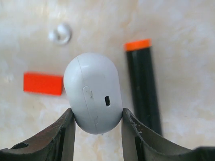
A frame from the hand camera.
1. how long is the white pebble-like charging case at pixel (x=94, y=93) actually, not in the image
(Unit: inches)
around 2.5 inches
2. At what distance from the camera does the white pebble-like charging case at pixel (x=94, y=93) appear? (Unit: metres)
0.121 metres from the camera.
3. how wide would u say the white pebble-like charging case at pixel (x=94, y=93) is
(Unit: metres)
My estimate is 0.039 metres.
